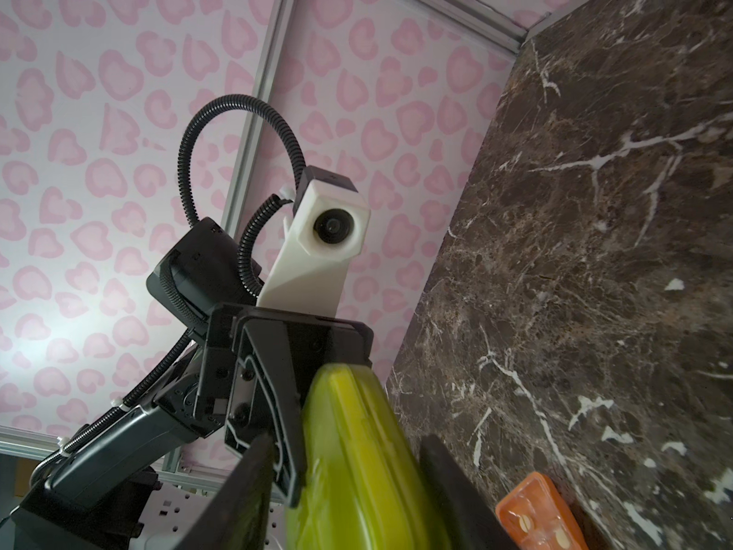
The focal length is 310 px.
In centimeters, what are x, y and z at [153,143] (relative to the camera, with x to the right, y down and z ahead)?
(-38.8, -22.2, 52.9)

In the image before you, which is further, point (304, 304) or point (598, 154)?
point (598, 154)

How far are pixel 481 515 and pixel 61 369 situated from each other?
0.87 m

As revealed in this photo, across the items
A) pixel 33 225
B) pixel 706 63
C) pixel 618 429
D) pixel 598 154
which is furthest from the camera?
pixel 33 225

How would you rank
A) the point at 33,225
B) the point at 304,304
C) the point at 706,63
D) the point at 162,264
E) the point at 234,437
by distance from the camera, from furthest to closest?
the point at 33,225, the point at 706,63, the point at 162,264, the point at 304,304, the point at 234,437

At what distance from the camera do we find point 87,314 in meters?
0.58

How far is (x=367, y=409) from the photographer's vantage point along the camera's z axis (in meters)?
0.09

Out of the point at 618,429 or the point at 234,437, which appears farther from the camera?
the point at 618,429

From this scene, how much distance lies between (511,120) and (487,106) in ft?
0.49

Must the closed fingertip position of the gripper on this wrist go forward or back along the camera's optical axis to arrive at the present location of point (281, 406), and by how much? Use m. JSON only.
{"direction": "forward", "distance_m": 0.025}

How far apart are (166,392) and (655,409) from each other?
0.37 m

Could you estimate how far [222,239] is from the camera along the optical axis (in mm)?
227

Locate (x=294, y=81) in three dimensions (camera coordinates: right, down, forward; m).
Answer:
(-0.131, -0.325, 0.547)

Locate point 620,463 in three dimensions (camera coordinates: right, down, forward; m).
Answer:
(0.181, 0.126, 0.236)

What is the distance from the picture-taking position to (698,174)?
24.6cm

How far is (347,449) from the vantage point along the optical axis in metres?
0.08

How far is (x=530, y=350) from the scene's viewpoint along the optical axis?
0.34 metres

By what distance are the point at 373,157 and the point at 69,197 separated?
57.3 centimetres

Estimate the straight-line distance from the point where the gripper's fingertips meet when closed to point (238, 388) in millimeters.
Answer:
83

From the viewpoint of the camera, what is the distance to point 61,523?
0.28 meters

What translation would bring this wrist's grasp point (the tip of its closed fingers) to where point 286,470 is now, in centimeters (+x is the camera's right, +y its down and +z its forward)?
(-2.2, 1.4, 1.3)

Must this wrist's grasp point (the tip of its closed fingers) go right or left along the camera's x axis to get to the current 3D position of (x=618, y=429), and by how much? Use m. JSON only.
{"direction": "right", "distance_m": 0.192}

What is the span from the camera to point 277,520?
0.40 meters

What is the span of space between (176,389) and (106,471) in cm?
12.7

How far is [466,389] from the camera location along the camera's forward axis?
412 mm

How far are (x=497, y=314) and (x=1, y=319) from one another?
2.970 ft
